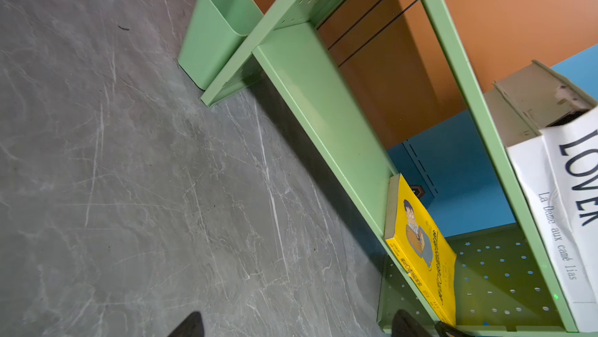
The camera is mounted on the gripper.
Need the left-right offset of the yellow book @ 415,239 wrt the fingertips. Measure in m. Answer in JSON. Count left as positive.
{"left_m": -0.185}
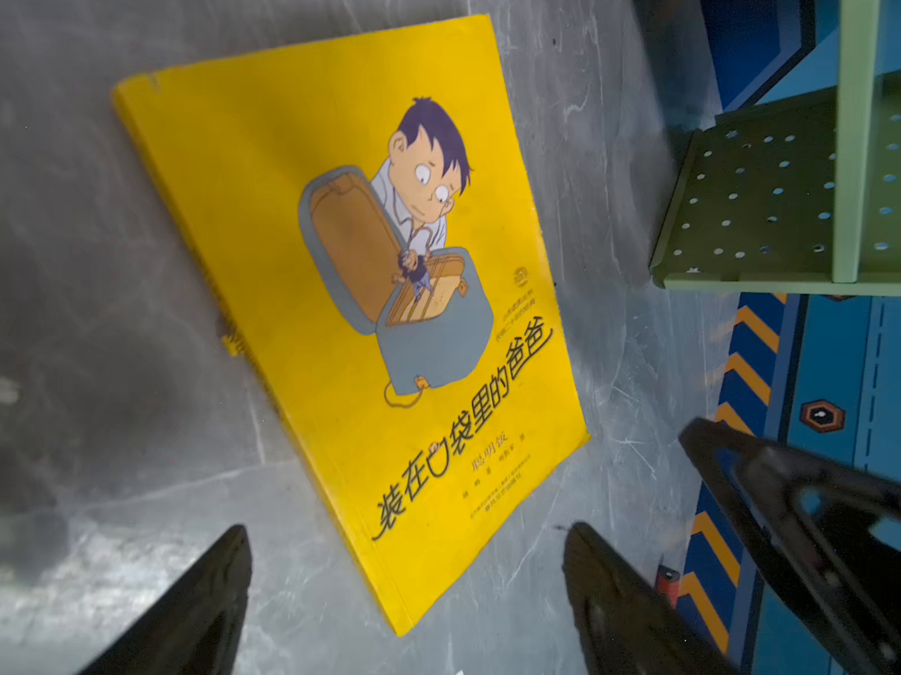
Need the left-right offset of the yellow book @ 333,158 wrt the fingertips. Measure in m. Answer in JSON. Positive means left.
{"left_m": 0.024}
